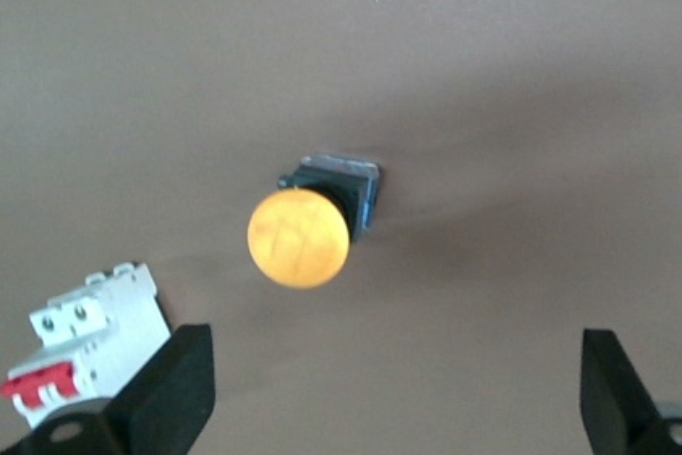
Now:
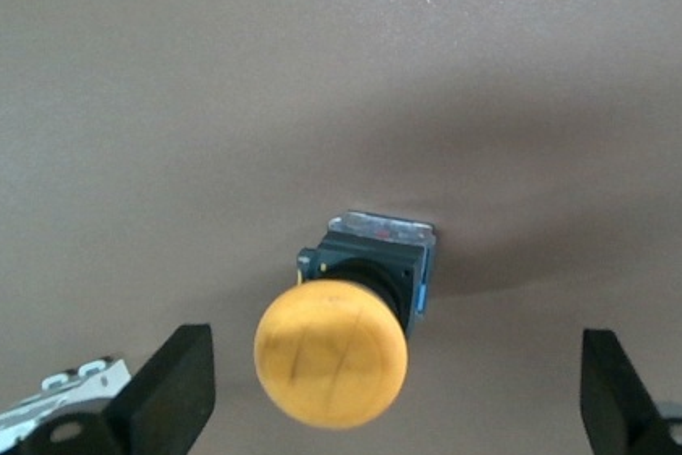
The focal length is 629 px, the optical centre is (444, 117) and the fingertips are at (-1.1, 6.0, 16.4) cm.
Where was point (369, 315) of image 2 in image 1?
[324, 211]
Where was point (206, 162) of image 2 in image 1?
[211, 116]
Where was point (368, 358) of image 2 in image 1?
[323, 239]
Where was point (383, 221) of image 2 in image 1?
[341, 160]
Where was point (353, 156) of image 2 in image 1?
[321, 114]
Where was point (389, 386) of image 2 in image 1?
[337, 258]
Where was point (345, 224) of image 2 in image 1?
[314, 161]
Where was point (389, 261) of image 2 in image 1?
[343, 184]
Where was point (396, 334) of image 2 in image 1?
[341, 224]
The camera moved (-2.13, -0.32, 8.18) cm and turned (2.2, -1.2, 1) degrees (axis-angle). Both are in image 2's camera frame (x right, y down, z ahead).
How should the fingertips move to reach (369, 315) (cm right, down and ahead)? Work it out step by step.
In image 1: (324, 211)
Lens distortion: small
With the camera's turn undone = (324, 211) rotated by (-2.2, 1.2, -1) degrees = (339, 237)
Shift in y = 237 − 315 = -78 px
Pixels from centre = 237 − 117 = 120 px
Depth = (focal length × move down − pixels from centre × move ahead) ÷ shift = (629 × (-0.32) − 120 × 8.18) ÷ (-78) = (-201.28 − 981.6) ÷ (-78) = -1182.88 ÷ (-78) = 15.2 cm
Right of the camera = (x − centre x) × depth ÷ focal length = (369 − 444) × 15.2 ÷ 629 = -1.8 cm
Down from the camera = (y − centre y) × depth ÷ focal length = (315 − 117) × 15.2 ÷ 629 = 4.8 cm
From the fingertips = (right, down, depth) − fingertips = (-1.8, 4.8, 15.2) − (-1.1, 6.0, 16.4) = (-0.7, -1.2, -1.2) cm
If I closed now, would that point be between the fingertips? maybe
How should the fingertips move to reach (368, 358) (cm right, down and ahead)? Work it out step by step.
In image 1: (323, 239)
Lens distortion: small
With the camera's turn undone = (323, 239) rotated by (-2.2, 1.2, -1) degrees = (338, 266)
Shift in y = 266 − 358 = -92 px
Pixels from centre = 266 − 117 = 149 px
Depth = (focal length × move down − pixels from centre × move ahead) ÷ shift = (629 × (-0.32) − 149 × 8.18) ÷ (-92) = (-201.28 − 1218.82) ÷ (-92) = -1420.1 ÷ (-92) = 15.4 cm
Right of the camera = (x − centre x) × depth ÷ focal length = (368 − 444) × 15.4 ÷ 629 = -1.9 cm
Down from the camera = (y − centre y) × depth ÷ focal length = (358 − 117) × 15.4 ÷ 629 = 5.9 cm
From the fingertips = (right, down, depth) − fingertips = (-1.9, 5.9, 15.4) − (-1.1, 6.0, 16.4) = (-0.8, -0.1, -1.0) cm
If I closed now, would that point be between the fingertips? yes
